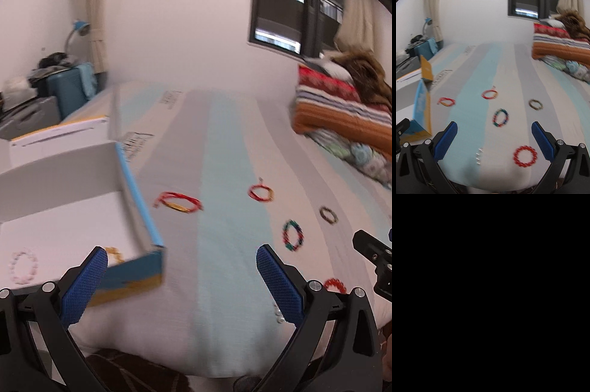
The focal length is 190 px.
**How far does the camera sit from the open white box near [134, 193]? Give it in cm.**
21.7 cm

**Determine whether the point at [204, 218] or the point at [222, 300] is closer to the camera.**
the point at [222, 300]

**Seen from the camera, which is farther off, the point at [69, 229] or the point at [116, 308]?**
the point at [69, 229]

